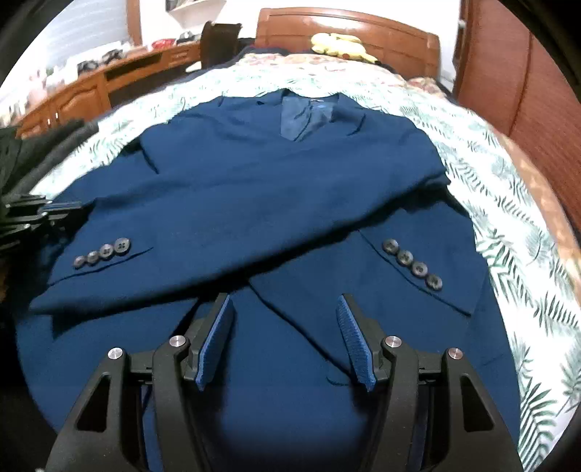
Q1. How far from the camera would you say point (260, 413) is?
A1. 0.081 m

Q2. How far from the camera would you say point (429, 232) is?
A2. 0.163 m

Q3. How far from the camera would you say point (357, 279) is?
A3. 0.132 m

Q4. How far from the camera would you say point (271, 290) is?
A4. 0.124 m

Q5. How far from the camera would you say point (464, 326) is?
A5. 0.100 m

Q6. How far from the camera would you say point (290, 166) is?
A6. 0.210 m

